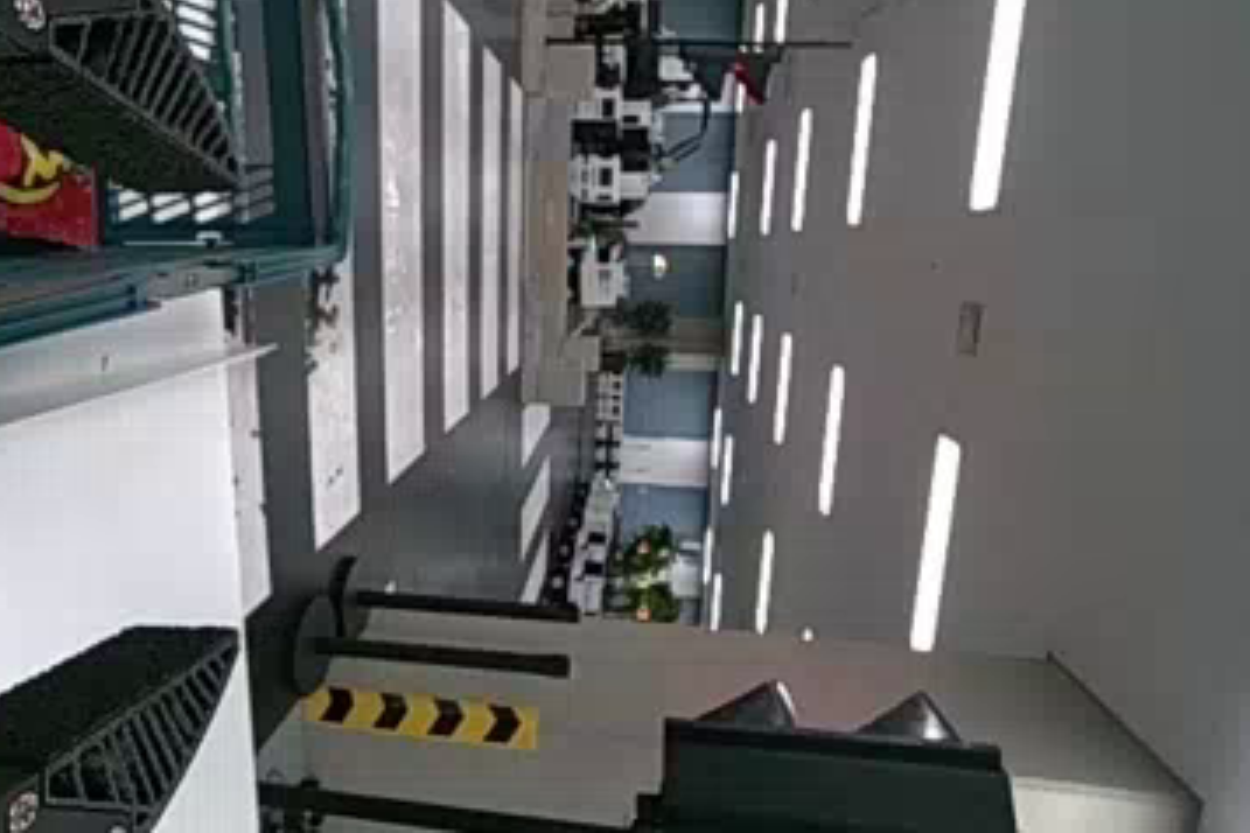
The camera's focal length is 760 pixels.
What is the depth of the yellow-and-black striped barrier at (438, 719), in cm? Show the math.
True span ~ 78.7 cm
Opposite edges: (305, 705), (539, 731)
Span in the image = sqrt((539 - 305)**2 + (731 - 705)**2) = 235 px
Depth = focal length * true span / span in the image = 760 * 78.7 / 235 = 254.5 cm
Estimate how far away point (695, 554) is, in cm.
1113.9
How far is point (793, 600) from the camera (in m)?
7.284
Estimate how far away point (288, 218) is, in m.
0.437
